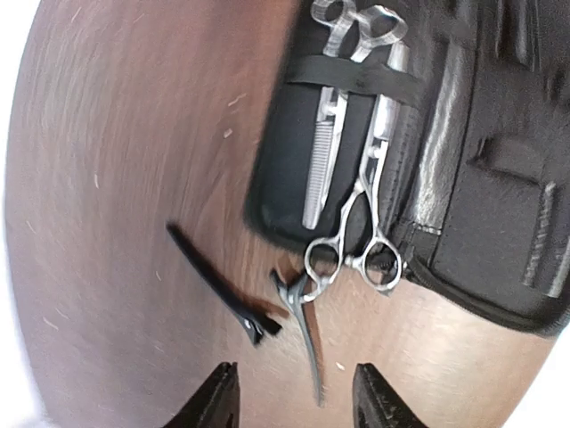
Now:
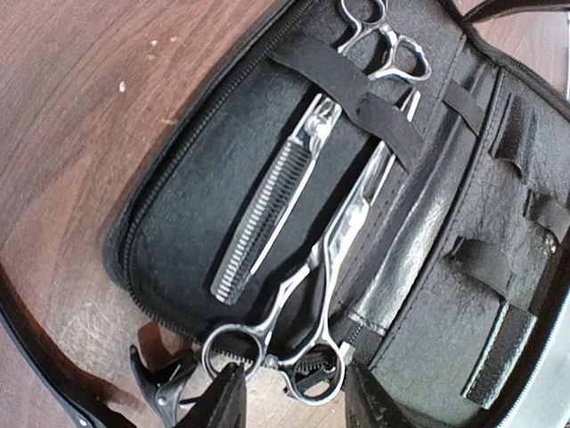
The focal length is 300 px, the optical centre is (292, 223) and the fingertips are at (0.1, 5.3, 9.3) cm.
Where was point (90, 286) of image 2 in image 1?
[244, 241]
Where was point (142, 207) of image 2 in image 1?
[254, 189]
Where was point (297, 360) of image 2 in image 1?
[364, 257]
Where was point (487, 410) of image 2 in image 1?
[555, 299]
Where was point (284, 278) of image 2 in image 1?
[342, 204]
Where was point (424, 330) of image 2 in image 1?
[471, 225]
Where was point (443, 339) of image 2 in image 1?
[491, 230]
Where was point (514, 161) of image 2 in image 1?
[516, 54]
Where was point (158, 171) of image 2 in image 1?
[256, 169]
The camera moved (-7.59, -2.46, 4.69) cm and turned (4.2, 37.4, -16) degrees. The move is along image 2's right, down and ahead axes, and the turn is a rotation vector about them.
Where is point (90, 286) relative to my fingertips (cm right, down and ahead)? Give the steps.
Same point in image 1: (244, 241)
Lens distortion: too large to triangulate
Depth ~ 9.4 cm
Right of the camera ~ -7.6 cm
Down from the camera ~ 2.4 cm
From the fingertips = (right, down, depth) - fingertips = (-7.6, 2.4, 9.4) - (0.1, 5.3, 9.3) = (-7.7, -2.9, 0.1) cm
Between the fingers? no
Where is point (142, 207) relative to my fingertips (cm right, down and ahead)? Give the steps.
Same point in image 1: (254, 189)
Lens distortion: too large to triangulate
Depth ~ 8.6 cm
Right of the camera ~ -4.7 cm
Down from the camera ~ -0.5 cm
From the fingertips = (right, down, depth) - fingertips = (-4.7, -0.5, 8.6) - (0.1, 5.3, 9.3) = (-4.8, -5.8, -0.7) cm
Between the fingers? no
